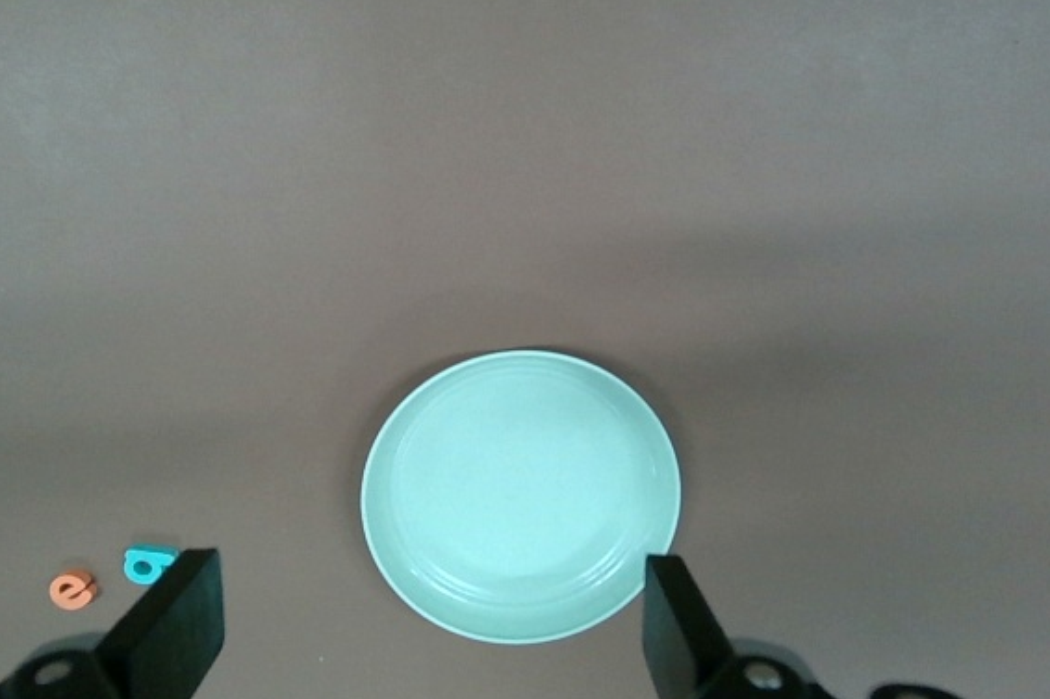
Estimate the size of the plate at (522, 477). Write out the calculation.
Actual span ~ 19.6 cm
Edge pixels: (362, 496), (679, 496)
Apparent span = 679 - 362 = 317 px
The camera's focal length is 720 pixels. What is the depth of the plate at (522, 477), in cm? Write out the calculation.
Distance from the camera = focal length * actual span / apparent span = 720 * 19.6 / 317 = 44.5 cm
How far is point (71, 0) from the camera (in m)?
0.39
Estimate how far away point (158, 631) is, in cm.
12.0
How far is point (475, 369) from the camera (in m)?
0.44
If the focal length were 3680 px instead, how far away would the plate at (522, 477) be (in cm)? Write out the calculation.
Distance from the camera = focal length * actual span / apparent span = 3680 * 19.6 / 317 = 227.5 cm
